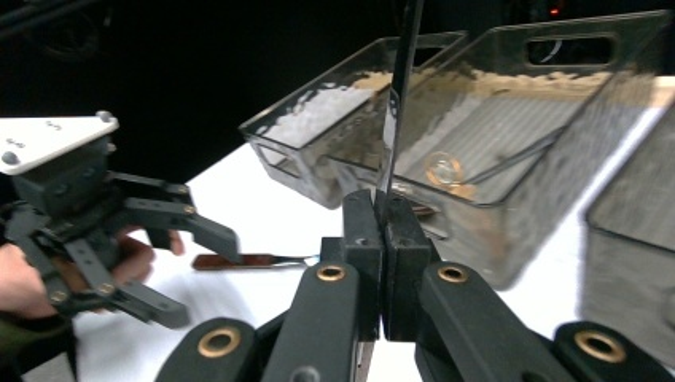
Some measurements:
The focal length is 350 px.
Looking through the camera, pixel (x=532, y=69) is about 0.378 metres away.
The segment joining pixel (x=624, y=42) and pixel (x=532, y=69) has a length of 0.085 metres.
In this photo, of pixel (x=518, y=250) and pixel (x=451, y=102), the more distant one is pixel (x=451, y=102).
